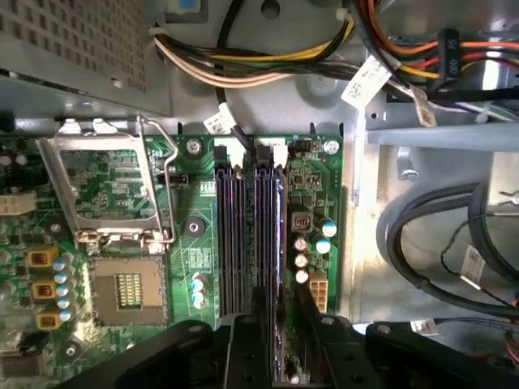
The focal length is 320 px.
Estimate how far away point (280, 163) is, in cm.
15.6
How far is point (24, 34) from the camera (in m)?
0.060
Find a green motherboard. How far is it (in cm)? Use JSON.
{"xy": [190, 234], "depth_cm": 17.5}
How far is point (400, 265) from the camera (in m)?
0.190
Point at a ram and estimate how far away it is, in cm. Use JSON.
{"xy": [279, 243], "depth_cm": 16.3}
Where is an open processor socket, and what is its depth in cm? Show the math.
Position in the image: (126, 287)
Edge pixels: (93, 292), (165, 290)
Span in pixels = √((165 - 93)² + (292 - 290)²) = 72 px
Physical span ≈ 4.0 cm
Depth = focal length × physical span / span in pixels = 320 × 4.0 / 72 = 17.8 cm
